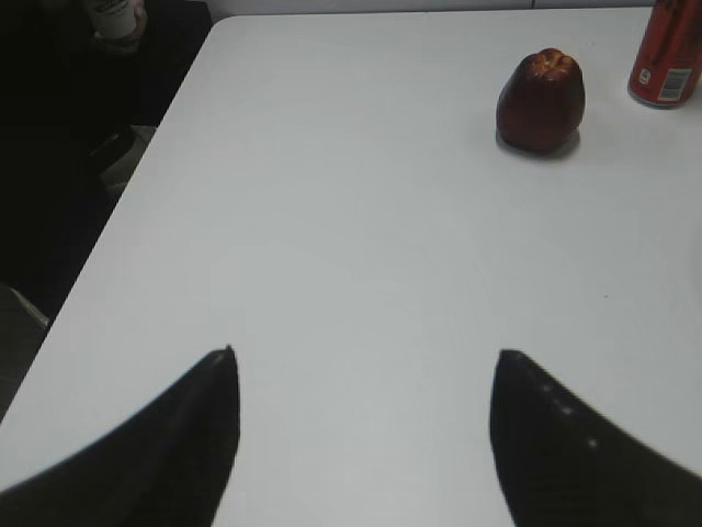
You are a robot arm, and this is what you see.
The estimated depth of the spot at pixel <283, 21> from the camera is 66.9 cm.
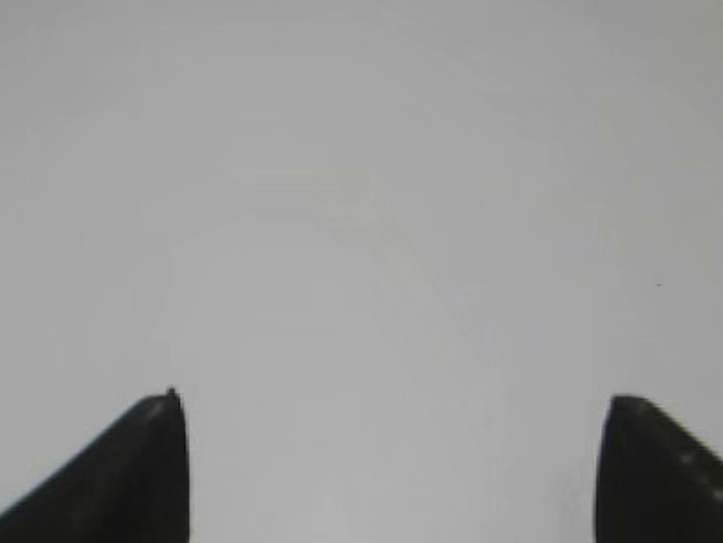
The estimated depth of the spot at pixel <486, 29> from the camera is 51.6 cm.
